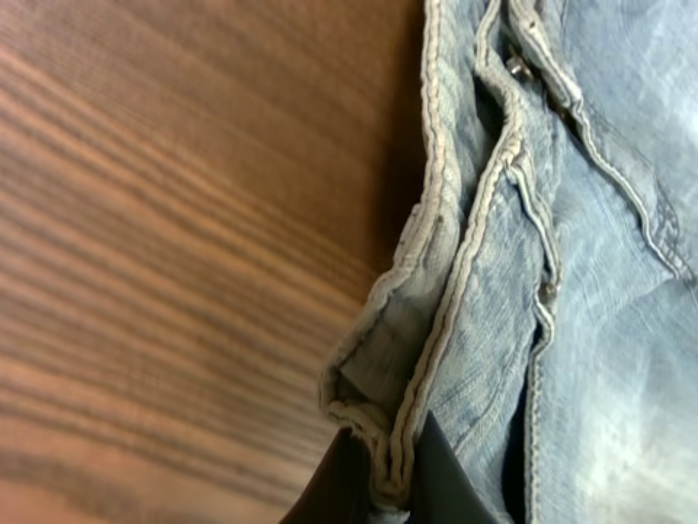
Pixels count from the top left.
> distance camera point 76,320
About 16.4 cm.
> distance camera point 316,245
About 19.1 cm.
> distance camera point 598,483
About 29.6 cm.
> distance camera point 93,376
About 17.1 cm.
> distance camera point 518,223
About 22.8 cm.
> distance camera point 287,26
About 16.5 cm.
